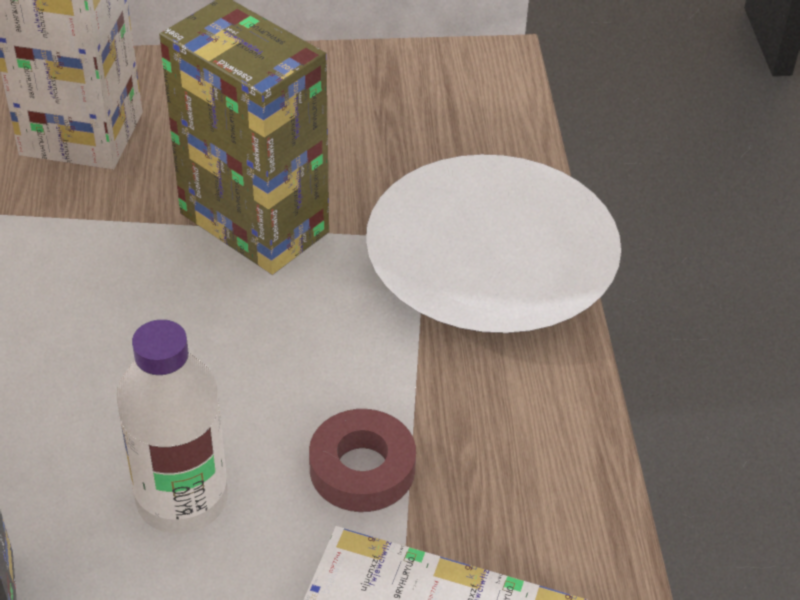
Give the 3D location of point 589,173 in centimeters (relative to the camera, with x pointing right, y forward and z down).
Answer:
(28.1, 214.8, -18.7)

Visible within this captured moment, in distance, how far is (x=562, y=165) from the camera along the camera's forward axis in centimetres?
112.6

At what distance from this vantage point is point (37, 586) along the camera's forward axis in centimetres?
85.4

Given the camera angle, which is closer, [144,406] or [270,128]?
[144,406]

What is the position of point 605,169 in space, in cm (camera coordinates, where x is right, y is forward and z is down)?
(30.5, 215.6, -19.4)

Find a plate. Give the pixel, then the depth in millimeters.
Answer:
(493, 243), 1057 millimeters

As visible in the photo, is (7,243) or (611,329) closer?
(7,243)

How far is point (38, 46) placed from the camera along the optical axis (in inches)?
40.75

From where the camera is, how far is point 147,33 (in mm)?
1334

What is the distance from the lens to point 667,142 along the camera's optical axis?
86.68 inches

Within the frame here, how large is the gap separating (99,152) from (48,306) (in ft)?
0.485

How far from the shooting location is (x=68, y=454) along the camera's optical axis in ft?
3.022

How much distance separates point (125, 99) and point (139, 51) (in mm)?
116

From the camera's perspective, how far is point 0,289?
3.343 ft

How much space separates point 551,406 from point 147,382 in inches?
11.33

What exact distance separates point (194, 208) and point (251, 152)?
11.2cm

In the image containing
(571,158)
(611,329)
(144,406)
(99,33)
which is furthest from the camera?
(571,158)

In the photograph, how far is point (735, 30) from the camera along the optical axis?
2404mm
